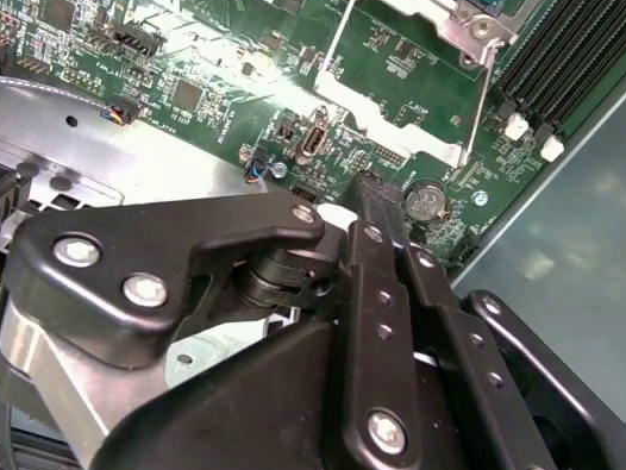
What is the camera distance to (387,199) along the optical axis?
0.16m

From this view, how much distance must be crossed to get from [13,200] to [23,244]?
5.47 inches

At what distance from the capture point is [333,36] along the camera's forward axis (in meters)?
0.20

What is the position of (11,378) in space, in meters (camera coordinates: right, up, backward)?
(-0.050, -0.024, -0.080)

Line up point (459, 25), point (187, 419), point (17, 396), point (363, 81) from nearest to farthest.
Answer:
point (187, 419) < point (17, 396) < point (459, 25) < point (363, 81)

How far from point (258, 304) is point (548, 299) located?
13.4 cm

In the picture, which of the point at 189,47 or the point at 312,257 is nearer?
the point at 312,257

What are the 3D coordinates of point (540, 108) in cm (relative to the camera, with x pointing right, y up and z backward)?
(10.0, 5.5, -20.2)

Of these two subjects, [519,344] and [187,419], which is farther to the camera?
[519,344]

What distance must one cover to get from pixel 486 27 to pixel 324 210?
0.355ft

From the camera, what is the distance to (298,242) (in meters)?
0.11

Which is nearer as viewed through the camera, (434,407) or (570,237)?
(434,407)

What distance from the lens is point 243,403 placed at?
6.7 centimetres

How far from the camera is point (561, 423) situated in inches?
3.94

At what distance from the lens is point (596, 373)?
0.15 metres

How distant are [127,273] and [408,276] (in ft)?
0.23

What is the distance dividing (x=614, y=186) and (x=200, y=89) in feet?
0.58

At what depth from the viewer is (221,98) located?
0.21 m

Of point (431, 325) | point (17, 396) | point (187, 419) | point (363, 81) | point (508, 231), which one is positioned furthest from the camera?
point (508, 231)

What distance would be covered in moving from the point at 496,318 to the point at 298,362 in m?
0.06

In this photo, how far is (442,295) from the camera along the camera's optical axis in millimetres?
118

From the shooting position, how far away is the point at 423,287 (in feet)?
0.38

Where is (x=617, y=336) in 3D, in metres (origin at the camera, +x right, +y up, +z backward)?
(0.102, -0.034, -0.153)
